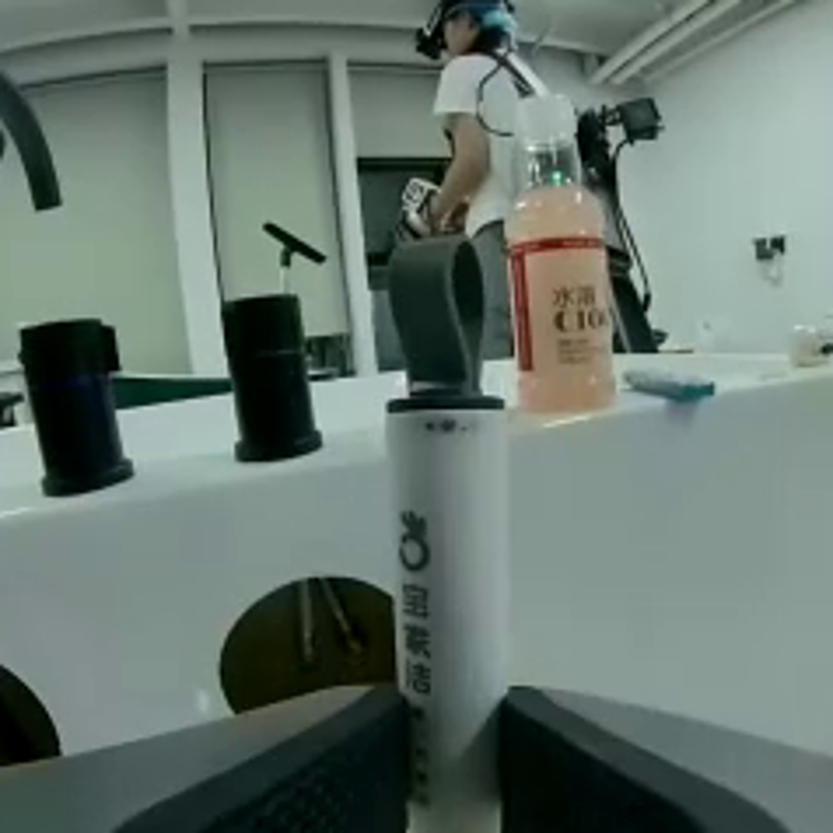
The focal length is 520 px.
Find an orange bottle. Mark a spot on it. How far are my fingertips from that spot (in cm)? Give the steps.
Where the fingertips would meet: pixel (428, 667), depth ≈ 10.7 cm
Orange bottle: pixel (554, 313), depth ≈ 28.2 cm
Ahead = object depth − fingertip depth = 28.2 − 10.7 = 17.5 cm
Right of the fingertips ≈ 5.9 cm
Down from the fingertips ≈ -11.2 cm
Distance = √(ahead² + right² + down²) = √(17.5² + 5.9² + (-11.2)²) = 21.6 cm
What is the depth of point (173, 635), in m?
0.214
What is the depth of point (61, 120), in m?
2.343
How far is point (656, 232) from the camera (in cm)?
350.3
